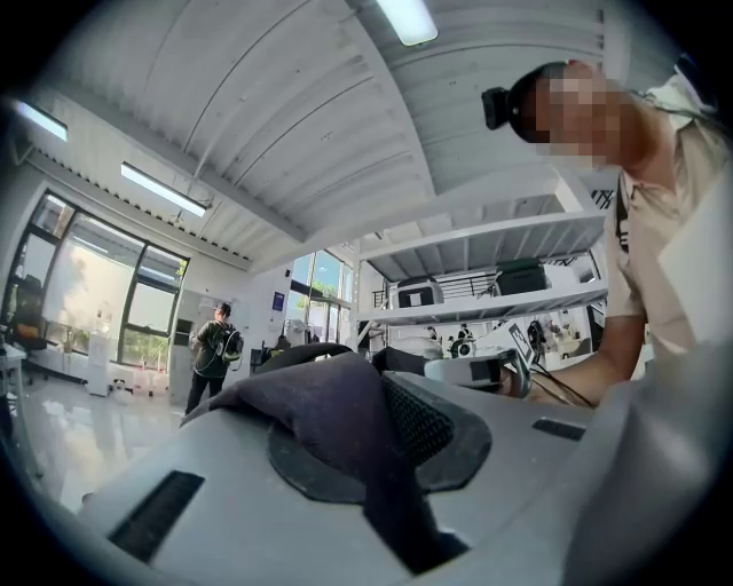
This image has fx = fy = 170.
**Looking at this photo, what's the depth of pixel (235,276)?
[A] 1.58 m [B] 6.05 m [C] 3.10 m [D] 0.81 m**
[C]

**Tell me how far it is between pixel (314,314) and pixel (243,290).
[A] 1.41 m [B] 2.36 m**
[B]

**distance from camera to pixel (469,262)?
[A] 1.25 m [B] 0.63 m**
[A]

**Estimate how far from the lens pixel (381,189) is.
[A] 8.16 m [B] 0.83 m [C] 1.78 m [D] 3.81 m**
[C]

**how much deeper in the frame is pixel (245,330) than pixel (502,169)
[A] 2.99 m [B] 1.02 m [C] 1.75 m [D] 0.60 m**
[C]

